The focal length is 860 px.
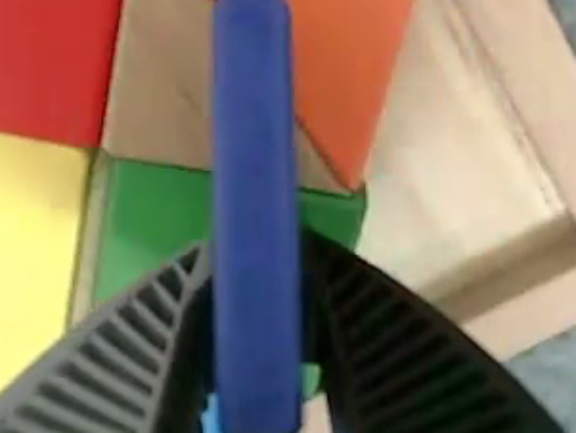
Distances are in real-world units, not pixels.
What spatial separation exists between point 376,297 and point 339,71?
30 mm

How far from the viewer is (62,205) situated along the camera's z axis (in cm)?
12.5

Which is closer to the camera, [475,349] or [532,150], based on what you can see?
[475,349]

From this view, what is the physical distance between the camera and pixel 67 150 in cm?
12.0

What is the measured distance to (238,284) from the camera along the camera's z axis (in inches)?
3.81

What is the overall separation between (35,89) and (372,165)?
0.159 ft

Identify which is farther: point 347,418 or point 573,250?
point 573,250

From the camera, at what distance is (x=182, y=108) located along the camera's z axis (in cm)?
11.5

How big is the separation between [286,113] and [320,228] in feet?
0.097

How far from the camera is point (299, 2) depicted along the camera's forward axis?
10.8 cm

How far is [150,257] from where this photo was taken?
12.7 cm

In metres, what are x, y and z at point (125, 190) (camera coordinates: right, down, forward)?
(-0.023, -0.004, 0.121)

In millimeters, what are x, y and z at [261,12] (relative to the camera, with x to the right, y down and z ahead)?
(-3, -23, 97)

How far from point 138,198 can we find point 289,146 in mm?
32

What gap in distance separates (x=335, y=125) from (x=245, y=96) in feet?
0.071

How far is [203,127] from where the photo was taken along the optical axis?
0.383 feet

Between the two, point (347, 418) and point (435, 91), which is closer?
point (347, 418)

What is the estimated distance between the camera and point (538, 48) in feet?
0.375

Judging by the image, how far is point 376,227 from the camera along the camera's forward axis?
0.435 feet

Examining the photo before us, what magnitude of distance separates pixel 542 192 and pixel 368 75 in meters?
0.036

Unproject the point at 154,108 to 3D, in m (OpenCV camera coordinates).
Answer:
(-0.018, -0.014, 0.115)
